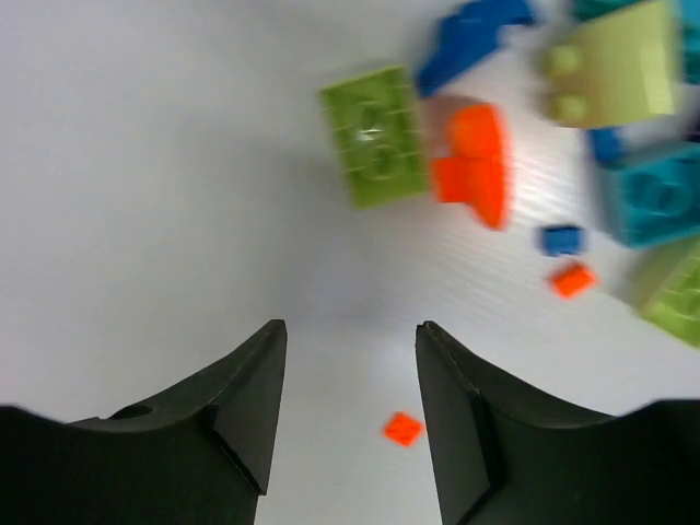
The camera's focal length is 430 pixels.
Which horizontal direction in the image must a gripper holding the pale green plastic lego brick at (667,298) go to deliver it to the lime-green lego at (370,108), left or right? left
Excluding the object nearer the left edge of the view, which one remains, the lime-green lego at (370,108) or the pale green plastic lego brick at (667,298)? the pale green plastic lego brick
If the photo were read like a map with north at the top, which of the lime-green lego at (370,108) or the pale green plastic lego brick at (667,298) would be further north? the lime-green lego
